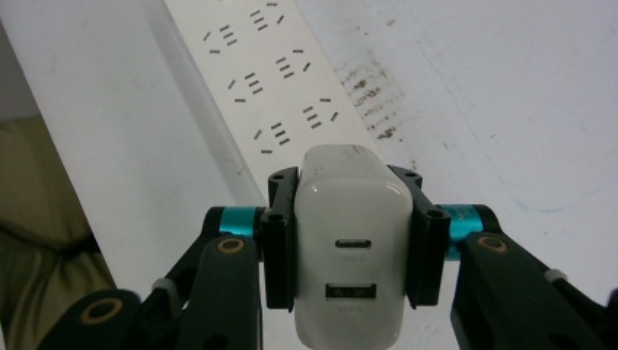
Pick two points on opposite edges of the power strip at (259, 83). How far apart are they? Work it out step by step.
True size: about 8.4 cm
Opposite edges: (218, 105), (322, 51)
Size in the image = sqrt((322 - 218)^2 + (105 - 51)^2) = 117 px
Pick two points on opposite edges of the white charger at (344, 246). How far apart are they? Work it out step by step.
True size: about 2.8 cm
Opposite edges: (298, 246), (407, 246)
Size in the image = 407 - 298 = 109 px
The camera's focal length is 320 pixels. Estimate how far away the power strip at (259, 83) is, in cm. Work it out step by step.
Depth = focal length * true size / size in the image = 320 * 8.4 / 117 = 23.0 cm
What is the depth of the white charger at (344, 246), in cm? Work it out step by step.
Depth = focal length * true size / size in the image = 320 * 2.8 / 109 = 8.2 cm
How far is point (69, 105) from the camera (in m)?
0.252
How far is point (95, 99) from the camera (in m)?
0.253
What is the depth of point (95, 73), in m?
0.256
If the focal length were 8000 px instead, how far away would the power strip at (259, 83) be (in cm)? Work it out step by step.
Depth = focal length * true size / size in the image = 8000 * 8.4 / 117 = 574.4 cm
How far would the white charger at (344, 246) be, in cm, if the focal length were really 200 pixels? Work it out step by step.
Depth = focal length * true size / size in the image = 200 * 2.8 / 109 = 5.1 cm
